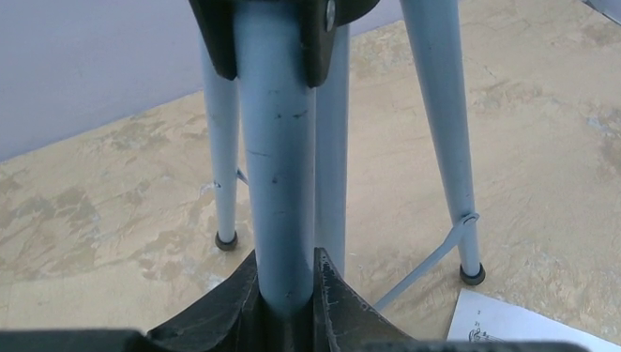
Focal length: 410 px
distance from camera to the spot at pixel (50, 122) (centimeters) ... 43.8
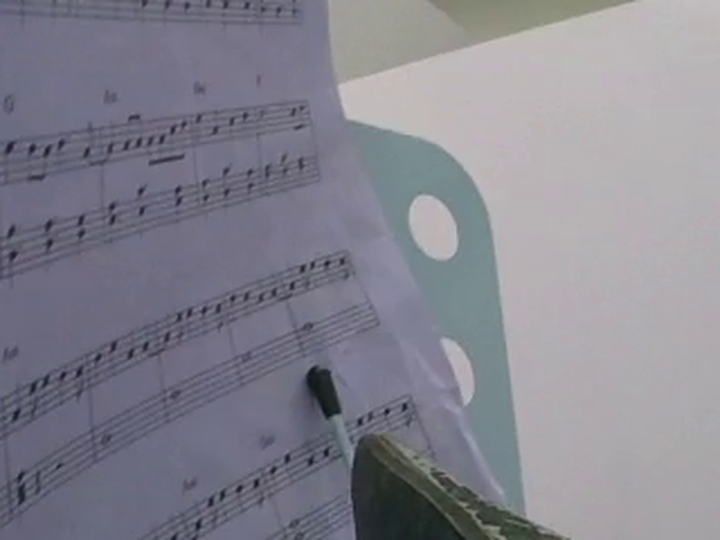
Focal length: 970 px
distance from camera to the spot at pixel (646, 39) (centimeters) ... 62.0
